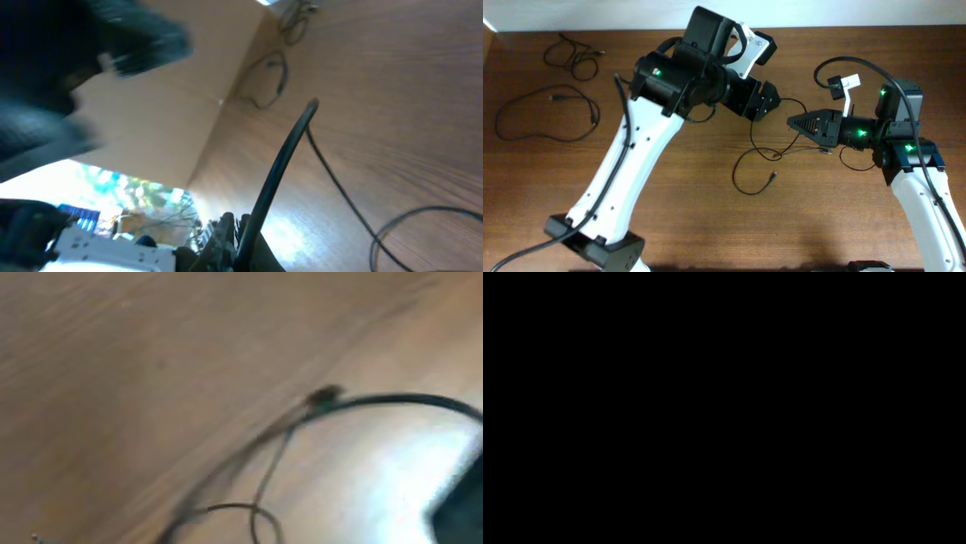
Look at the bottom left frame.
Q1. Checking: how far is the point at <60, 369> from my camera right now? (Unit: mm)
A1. Looks like 424 mm.

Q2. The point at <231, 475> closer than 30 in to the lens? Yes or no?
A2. yes

